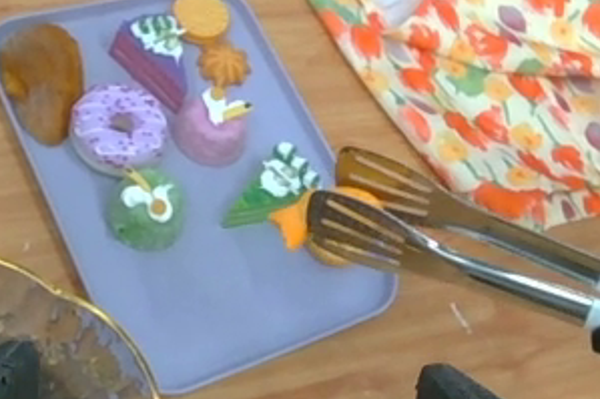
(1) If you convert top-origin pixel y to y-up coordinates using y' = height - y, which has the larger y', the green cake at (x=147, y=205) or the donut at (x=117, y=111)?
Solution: the donut
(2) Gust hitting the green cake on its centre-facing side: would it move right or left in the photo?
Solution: left
